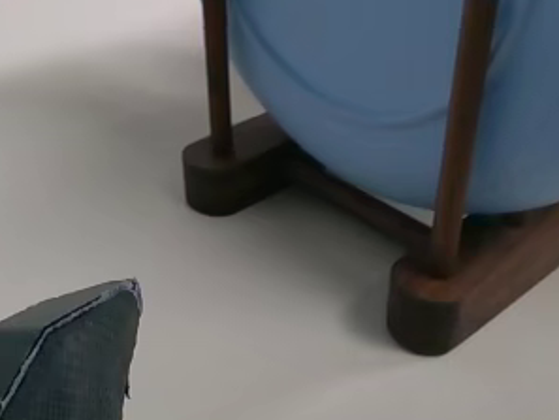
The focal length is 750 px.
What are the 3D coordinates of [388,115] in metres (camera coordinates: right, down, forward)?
(0.030, -0.026, 0.205)

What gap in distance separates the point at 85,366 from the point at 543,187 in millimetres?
144

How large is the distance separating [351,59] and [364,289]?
70mm

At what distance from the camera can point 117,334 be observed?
0.313ft

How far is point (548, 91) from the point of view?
168 mm

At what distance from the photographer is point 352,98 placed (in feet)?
0.697

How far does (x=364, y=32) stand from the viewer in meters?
0.200

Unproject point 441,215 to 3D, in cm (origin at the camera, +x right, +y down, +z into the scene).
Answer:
(4.3, 0.1, 19.4)

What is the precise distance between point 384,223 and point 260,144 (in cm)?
5.6

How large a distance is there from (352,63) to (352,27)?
0.40 inches

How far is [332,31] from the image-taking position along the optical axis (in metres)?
0.208

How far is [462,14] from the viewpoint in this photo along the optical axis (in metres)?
0.165

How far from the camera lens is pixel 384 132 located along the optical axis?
0.684ft

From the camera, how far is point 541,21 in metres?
0.160

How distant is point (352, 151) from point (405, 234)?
0.033m

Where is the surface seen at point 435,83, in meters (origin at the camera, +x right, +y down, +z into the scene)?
(0.040, -0.032, 0.187)

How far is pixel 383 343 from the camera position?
0.209 metres

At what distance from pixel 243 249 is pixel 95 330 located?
0.159 meters
